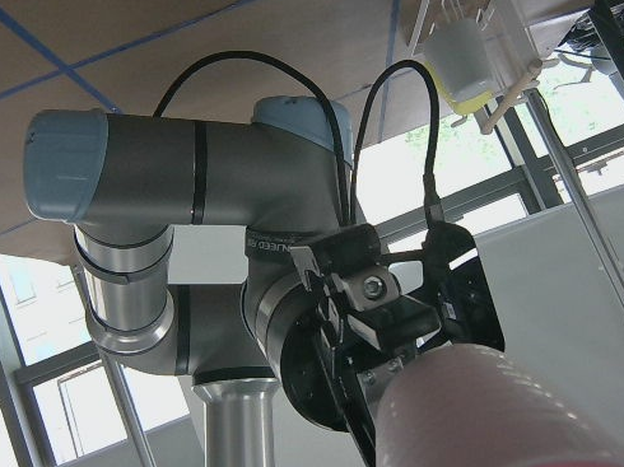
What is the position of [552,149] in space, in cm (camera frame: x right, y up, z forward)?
(56.8, 19.9, 137.3)

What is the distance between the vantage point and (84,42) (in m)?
0.62

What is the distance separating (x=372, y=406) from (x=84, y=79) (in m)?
0.58

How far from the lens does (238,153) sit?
43.9 centimetres

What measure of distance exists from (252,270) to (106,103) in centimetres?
41.0

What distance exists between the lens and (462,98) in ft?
2.44

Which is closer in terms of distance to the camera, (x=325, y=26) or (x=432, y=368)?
(x=432, y=368)

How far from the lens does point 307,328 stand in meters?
0.36

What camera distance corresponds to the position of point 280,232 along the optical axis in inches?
17.96

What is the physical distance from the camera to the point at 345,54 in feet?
2.88

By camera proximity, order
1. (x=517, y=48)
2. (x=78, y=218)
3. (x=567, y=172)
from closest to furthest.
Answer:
(x=78, y=218) < (x=517, y=48) < (x=567, y=172)

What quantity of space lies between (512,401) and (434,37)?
67.0cm

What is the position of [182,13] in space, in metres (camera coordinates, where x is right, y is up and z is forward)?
(-0.136, 0.233, 0.632)

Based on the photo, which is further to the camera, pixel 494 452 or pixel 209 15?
pixel 209 15

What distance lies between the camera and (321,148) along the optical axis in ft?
1.53

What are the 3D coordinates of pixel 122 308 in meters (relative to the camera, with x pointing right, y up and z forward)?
(-0.167, -0.067, 0.536)

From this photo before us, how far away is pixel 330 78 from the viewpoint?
0.94 meters

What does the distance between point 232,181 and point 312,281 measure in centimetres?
18.8

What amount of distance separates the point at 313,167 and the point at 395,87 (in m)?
0.68

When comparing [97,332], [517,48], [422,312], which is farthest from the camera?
[517,48]

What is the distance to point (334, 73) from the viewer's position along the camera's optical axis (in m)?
0.93

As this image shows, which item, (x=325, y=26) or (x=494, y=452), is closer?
(x=494, y=452)

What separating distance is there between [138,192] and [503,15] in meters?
0.52
